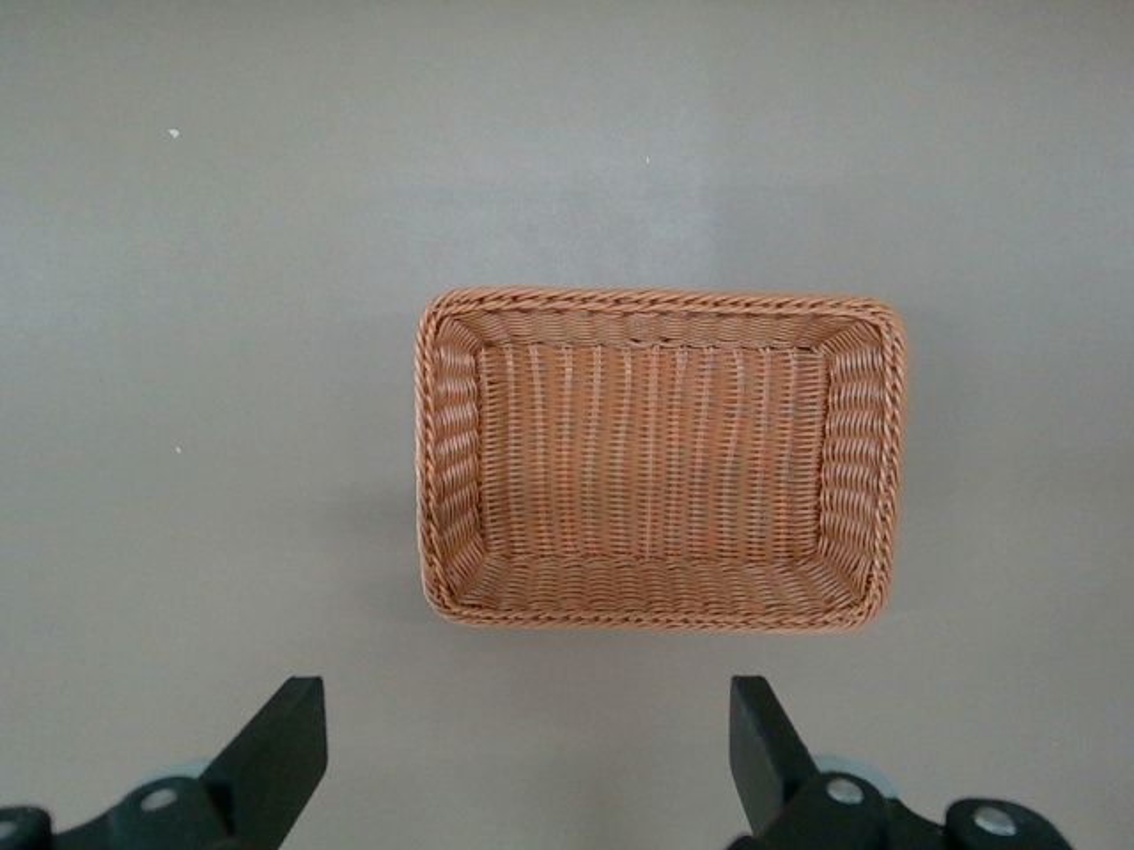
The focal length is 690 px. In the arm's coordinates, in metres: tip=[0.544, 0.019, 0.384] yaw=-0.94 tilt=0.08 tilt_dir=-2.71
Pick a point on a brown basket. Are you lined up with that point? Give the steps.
Brown basket: pixel (660, 459)
Spot straight below the gripper: (566, 433)
Gap right in the picture ≈ 0.073 m
Gap up in the picture ≈ -0.022 m
Picture right, in the arm's axes = (cos(yaw), sin(yaw)) = (cos(-0.94), sin(-0.94)) = (0.590, -0.808)
Picture up, in the arm's axes = (-sin(yaw), cos(yaw)) = (0.808, 0.590)
Move = gap right · picture right + gap up · picture up = 0.073 · (0.590, -0.808) + (-0.022) · (0.808, 0.590) = (0.025, -0.072) m
New position = tip + move = (0.544, 0.019) + (0.025, -0.072) = (0.569, -0.053) m
Distance to move = √(0.025² + (-0.072)²) = 0.076 m
Lined up (within 0.02 m)? 0.076 ≥ 0.02, so no
